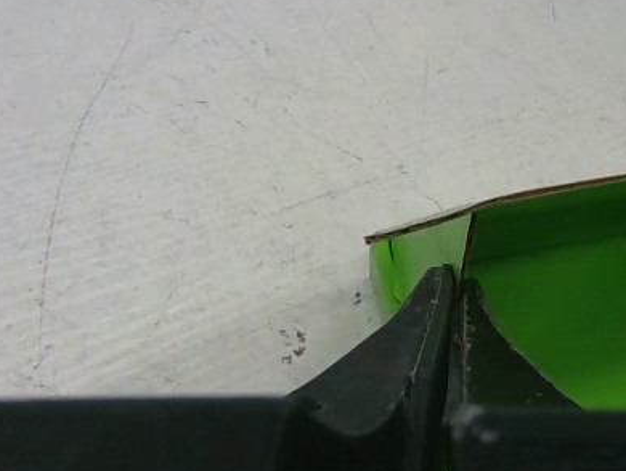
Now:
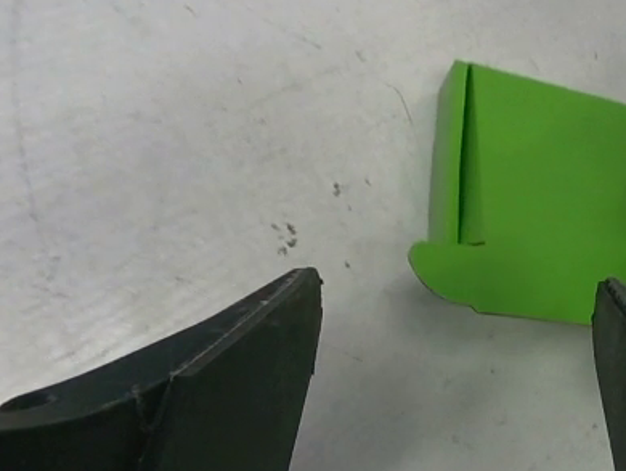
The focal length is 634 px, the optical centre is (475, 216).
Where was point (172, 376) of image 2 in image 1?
on the gripper
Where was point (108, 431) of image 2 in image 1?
on the gripper
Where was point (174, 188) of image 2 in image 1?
[185, 285]
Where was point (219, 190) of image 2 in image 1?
[231, 290]
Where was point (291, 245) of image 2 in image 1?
[298, 353]
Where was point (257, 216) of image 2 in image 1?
[266, 320]
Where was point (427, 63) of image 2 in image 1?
[473, 178]
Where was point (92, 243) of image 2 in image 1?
[89, 334]
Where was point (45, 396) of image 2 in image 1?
on the gripper
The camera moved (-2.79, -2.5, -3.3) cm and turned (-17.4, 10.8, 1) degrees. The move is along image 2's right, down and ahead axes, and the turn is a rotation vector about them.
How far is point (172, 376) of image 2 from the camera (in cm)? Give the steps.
Match in image 1: it moves with the camera, so can't triangulate
Depth by eye ≈ 8.4 cm
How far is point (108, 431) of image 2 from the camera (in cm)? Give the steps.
Match in image 1: it moves with the camera, so can't triangulate
Depth by eye ≈ 6.6 cm
